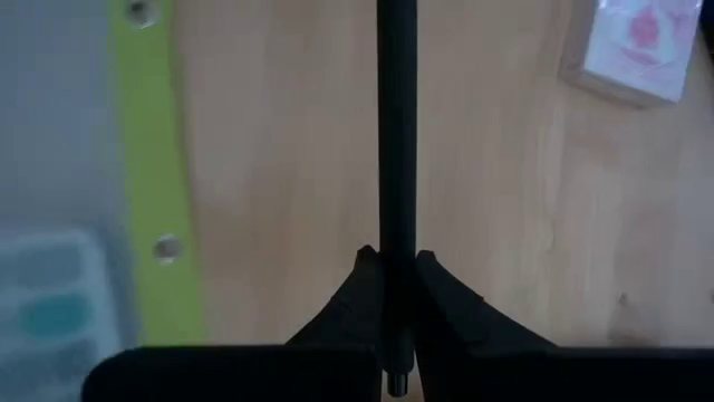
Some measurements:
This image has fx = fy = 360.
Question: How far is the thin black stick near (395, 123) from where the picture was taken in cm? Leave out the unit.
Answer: 8.8

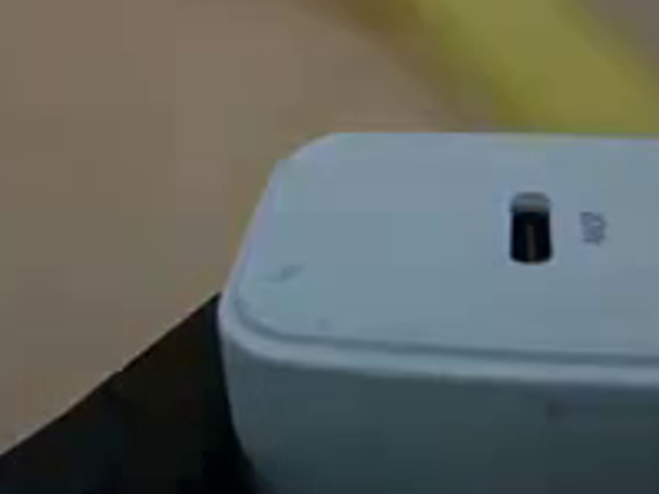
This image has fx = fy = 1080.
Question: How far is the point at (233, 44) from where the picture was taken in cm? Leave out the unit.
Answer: 13.1

